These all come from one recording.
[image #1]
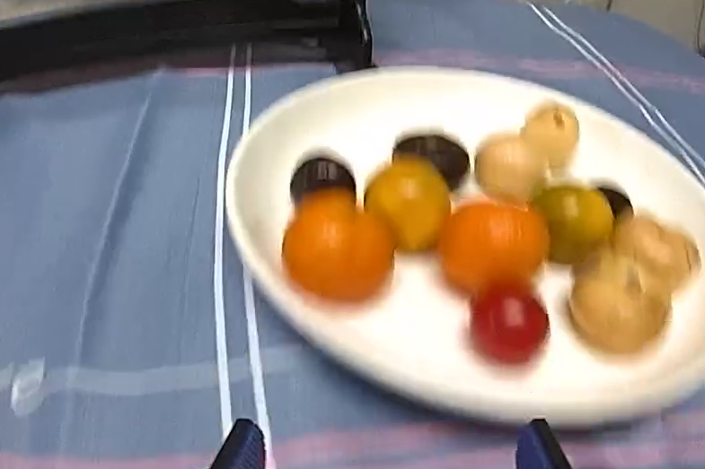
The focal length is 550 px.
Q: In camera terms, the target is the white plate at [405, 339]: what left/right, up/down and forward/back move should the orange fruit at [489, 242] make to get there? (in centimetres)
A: 3.3 left, 3.7 down, 0.3 forward
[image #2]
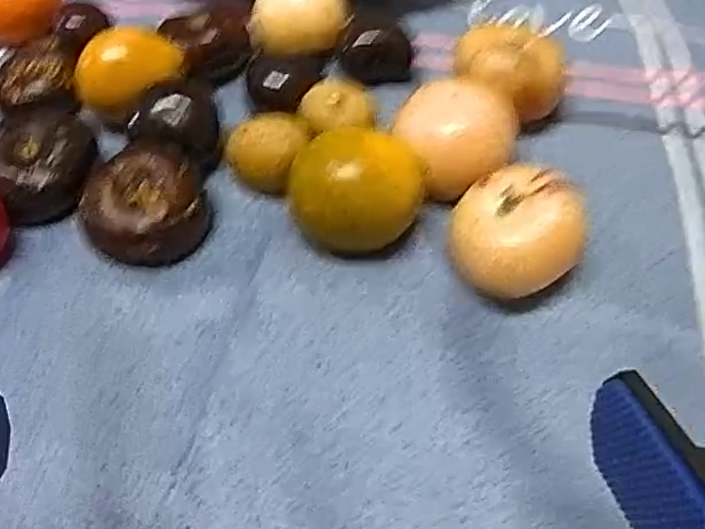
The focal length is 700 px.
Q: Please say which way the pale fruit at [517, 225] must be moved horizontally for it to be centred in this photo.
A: left
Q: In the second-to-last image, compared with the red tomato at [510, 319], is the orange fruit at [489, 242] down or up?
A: up
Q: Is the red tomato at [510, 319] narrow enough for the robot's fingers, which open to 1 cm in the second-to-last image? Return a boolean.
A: false
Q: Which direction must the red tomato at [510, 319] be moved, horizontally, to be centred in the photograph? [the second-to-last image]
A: left
